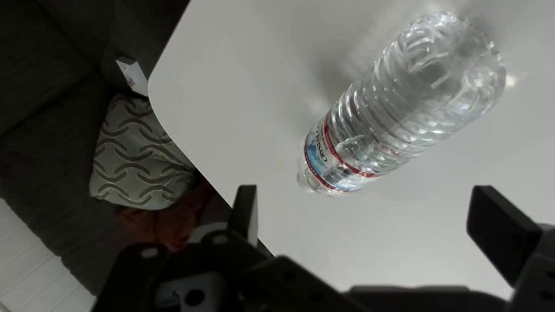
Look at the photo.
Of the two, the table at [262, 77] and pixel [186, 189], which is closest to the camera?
the table at [262, 77]
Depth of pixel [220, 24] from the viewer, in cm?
36 centimetres
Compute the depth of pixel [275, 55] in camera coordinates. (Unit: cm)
34 centimetres
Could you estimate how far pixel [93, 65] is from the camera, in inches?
58 inches
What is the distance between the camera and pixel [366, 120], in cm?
25 centimetres
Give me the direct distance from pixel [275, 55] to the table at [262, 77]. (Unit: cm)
4 centimetres
